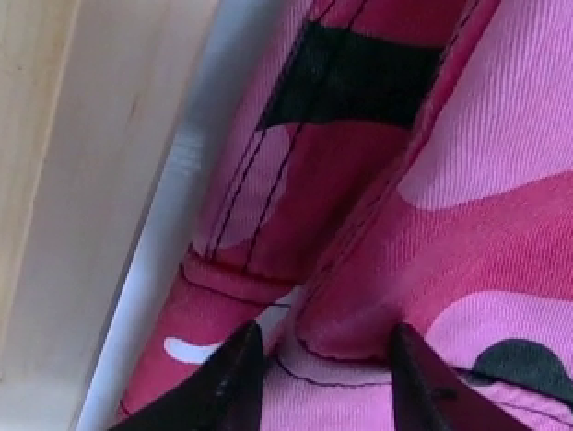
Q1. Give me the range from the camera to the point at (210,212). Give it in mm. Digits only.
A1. 155

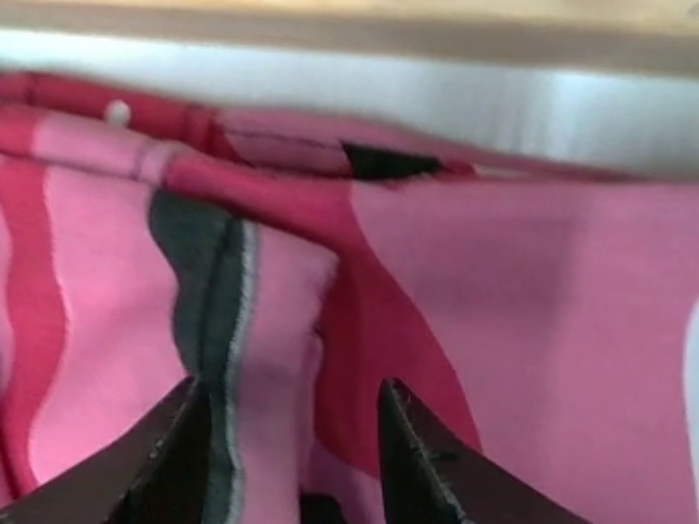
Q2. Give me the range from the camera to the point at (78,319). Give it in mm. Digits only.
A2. 177

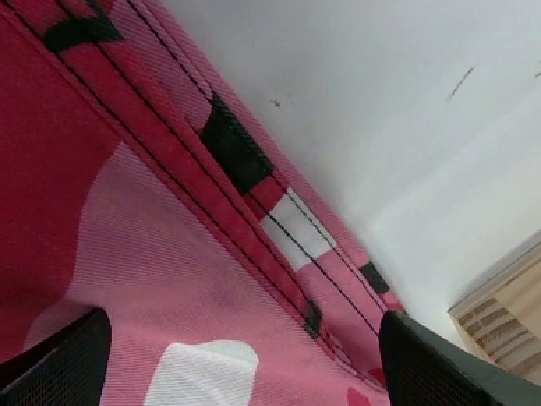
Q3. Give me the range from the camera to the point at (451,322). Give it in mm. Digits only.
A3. 219

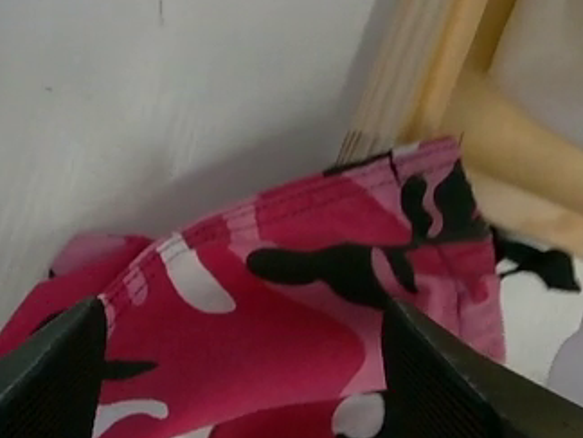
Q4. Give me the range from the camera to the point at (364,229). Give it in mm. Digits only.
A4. 270

